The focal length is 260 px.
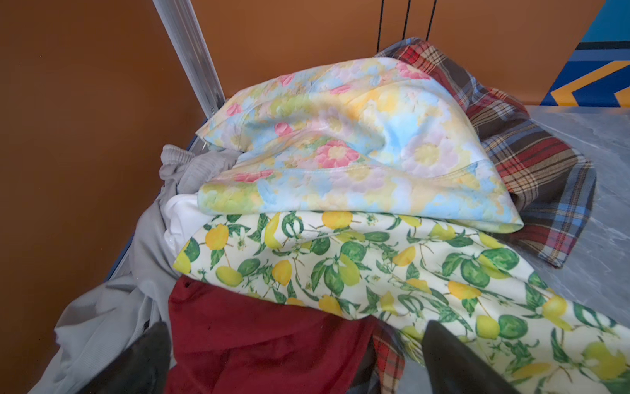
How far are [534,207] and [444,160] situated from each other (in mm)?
137

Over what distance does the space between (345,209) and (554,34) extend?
42.7 centimetres

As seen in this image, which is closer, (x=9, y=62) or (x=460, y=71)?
(x=9, y=62)

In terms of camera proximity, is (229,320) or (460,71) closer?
(229,320)

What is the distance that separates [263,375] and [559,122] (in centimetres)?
51.4

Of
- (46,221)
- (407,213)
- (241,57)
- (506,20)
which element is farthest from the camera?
(241,57)

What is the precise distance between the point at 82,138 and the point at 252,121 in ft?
0.714

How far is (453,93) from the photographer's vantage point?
343 mm

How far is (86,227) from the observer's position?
328 millimetres

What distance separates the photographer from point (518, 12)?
14.71 inches

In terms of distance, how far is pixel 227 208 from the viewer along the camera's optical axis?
21.7 cm

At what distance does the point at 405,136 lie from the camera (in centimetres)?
27.8

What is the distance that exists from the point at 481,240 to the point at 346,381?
6.02 inches

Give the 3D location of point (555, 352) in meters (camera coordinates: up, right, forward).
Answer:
(-0.100, 0.166, 0.196)

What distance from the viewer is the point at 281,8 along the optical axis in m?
0.413

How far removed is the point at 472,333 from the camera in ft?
0.708

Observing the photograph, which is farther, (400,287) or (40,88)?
(40,88)

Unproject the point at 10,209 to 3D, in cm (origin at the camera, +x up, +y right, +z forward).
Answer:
(-1.3, -31.9, 24.9)

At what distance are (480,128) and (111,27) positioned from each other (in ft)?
1.673

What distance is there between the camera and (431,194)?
8.41 inches

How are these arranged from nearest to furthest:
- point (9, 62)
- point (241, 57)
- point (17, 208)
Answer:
point (9, 62) < point (17, 208) < point (241, 57)

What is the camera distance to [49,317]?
29.6cm

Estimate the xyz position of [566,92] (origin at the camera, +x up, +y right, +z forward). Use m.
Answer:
(0.159, 0.405, 0.446)
